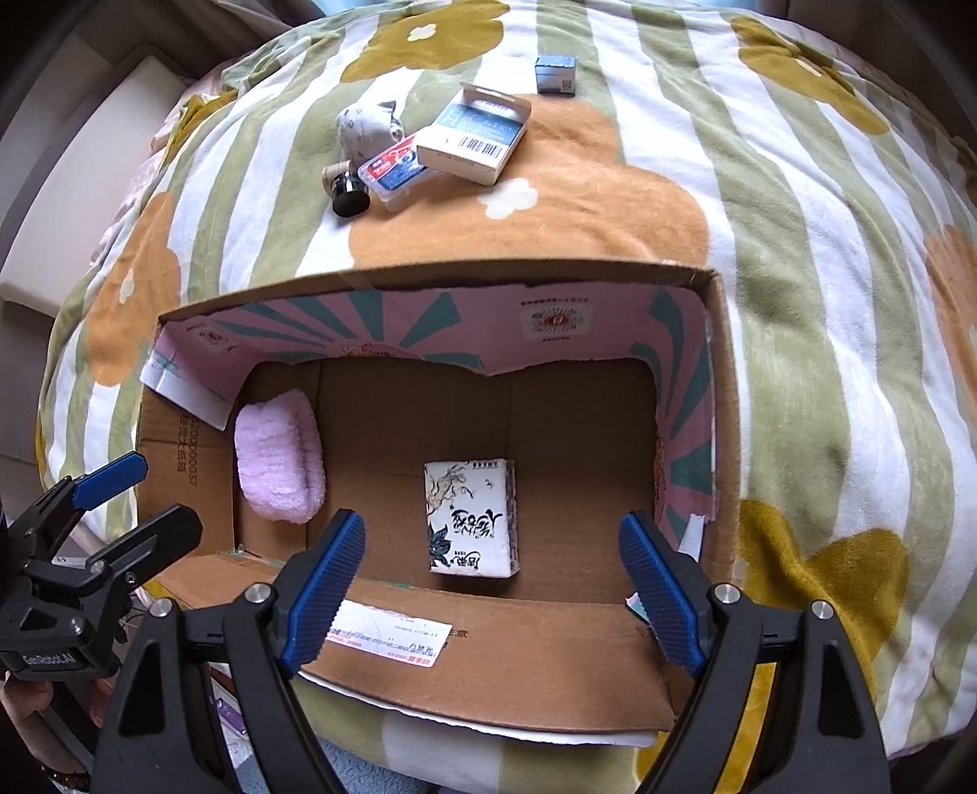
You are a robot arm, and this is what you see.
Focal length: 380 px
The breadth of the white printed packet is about 4.9cm.
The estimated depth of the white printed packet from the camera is 19.0cm.
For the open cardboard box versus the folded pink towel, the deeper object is the folded pink towel.
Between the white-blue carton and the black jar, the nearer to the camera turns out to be the white-blue carton.
